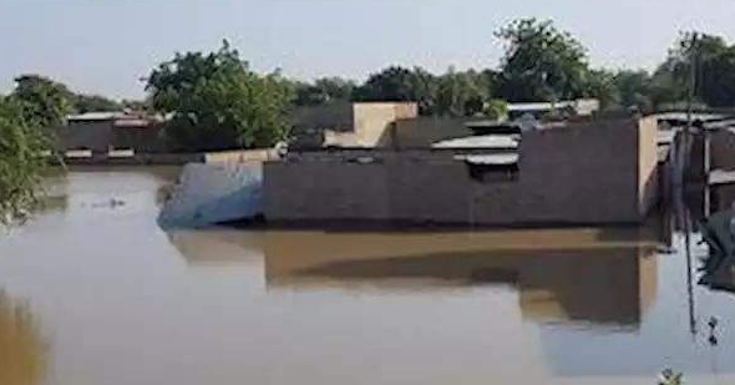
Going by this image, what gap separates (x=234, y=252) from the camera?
2816 cm

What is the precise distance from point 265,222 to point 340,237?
154 inches

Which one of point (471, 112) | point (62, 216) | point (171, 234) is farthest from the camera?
point (471, 112)

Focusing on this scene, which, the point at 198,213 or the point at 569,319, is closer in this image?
the point at 569,319

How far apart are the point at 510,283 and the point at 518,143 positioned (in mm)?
10900

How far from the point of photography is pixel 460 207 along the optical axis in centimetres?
3174

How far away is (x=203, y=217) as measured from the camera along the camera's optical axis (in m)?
34.0

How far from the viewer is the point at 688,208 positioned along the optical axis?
32114 mm

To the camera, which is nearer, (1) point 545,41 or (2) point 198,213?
(2) point 198,213

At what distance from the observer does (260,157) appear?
46165 millimetres

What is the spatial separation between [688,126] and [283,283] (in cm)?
1284

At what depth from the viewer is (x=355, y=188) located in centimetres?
3321

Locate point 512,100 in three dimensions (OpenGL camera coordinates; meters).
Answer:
(7.02, 4.45, -69.22)

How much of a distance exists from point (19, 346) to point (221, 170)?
64.9 ft

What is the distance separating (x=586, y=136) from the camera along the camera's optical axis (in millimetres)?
30383

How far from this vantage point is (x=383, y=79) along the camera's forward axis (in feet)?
255

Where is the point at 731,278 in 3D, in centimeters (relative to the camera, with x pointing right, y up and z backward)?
(537, -127, -2098)

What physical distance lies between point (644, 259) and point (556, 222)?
21.3 feet

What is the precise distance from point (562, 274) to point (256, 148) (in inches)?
1312

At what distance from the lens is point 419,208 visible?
3239cm

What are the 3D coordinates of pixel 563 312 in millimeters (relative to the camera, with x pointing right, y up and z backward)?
(2495, -1520, -18134)

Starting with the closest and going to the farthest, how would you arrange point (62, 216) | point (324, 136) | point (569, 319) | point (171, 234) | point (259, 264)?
1. point (569, 319)
2. point (259, 264)
3. point (171, 234)
4. point (62, 216)
5. point (324, 136)
